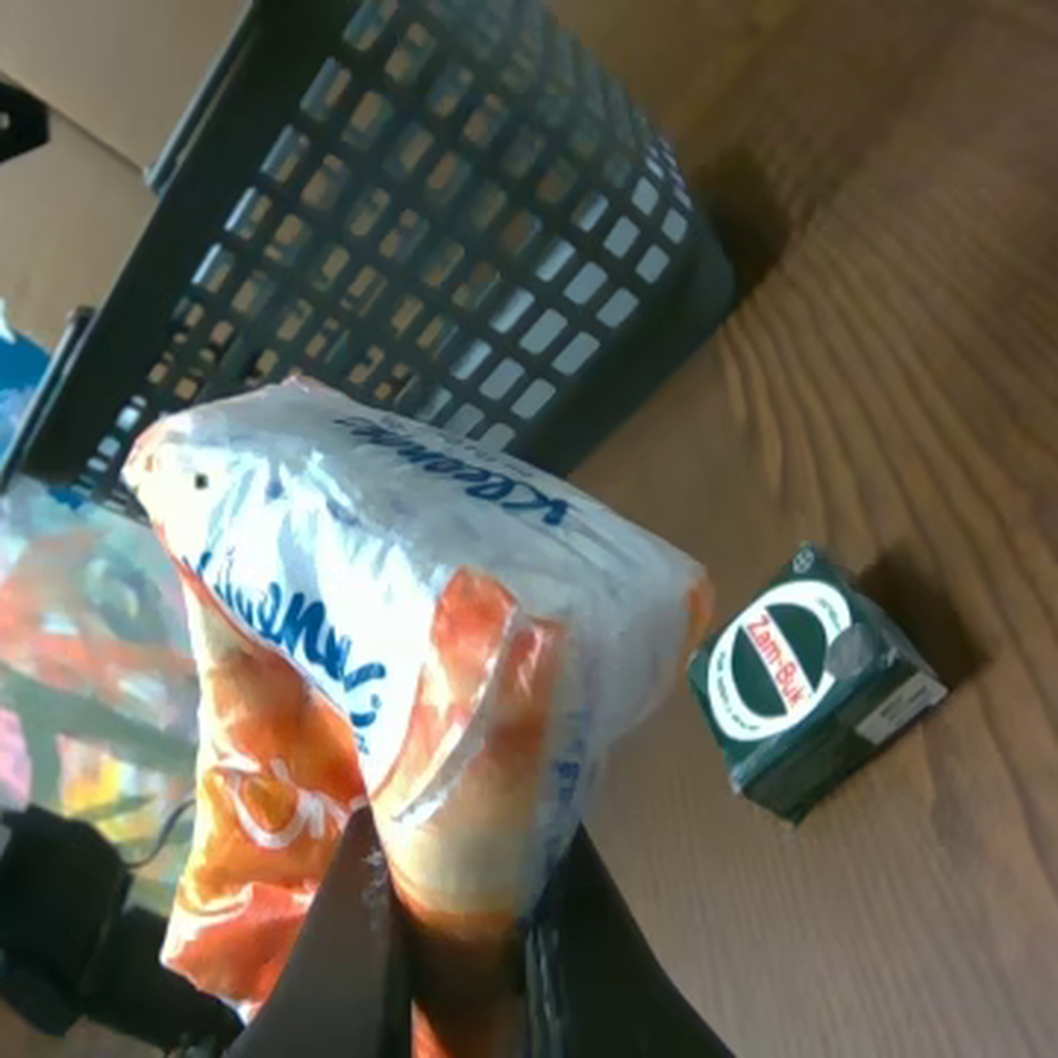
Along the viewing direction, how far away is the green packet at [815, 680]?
27.8 centimetres
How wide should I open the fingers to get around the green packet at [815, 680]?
6.3 centimetres
